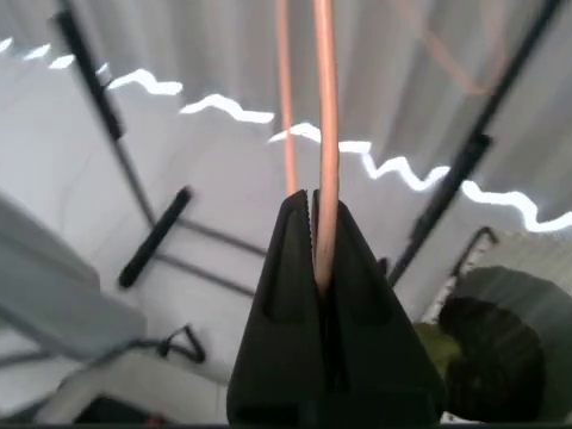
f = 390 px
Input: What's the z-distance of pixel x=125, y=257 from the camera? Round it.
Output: roughly 122 cm
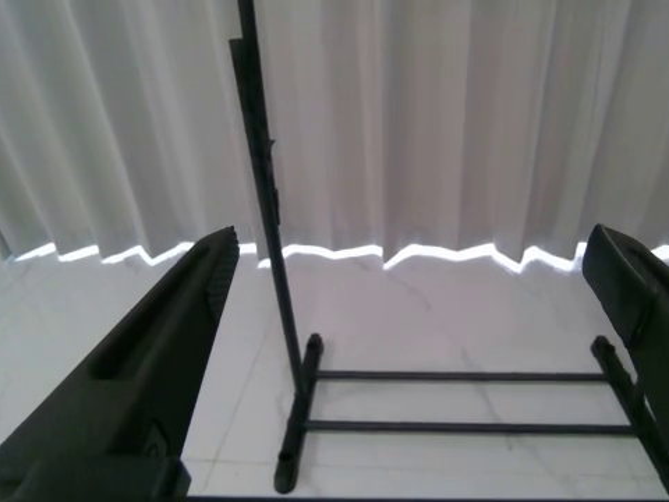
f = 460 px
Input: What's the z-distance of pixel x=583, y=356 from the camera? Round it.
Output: roughly 106 cm
